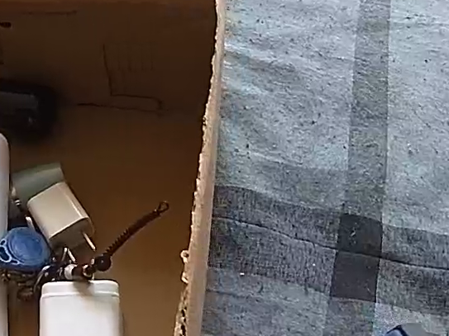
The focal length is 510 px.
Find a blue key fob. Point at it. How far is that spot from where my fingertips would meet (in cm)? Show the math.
Where the fingertips would meet: pixel (178, 322), depth ≈ 12.9 cm
Blue key fob: pixel (24, 252), depth ≈ 26.2 cm
Forward = object depth - fingertip depth = 26.2 - 12.9 = 13.3 cm
Right of the fingertips ≈ -8.1 cm
Down from the fingertips ≈ 0.1 cm
Distance = √(forward² + right² + down²) = √(13.3² + (-8.1)² + 0.1²) = 15.6 cm
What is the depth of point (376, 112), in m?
0.338
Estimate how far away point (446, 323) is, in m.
0.259
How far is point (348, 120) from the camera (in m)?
0.334
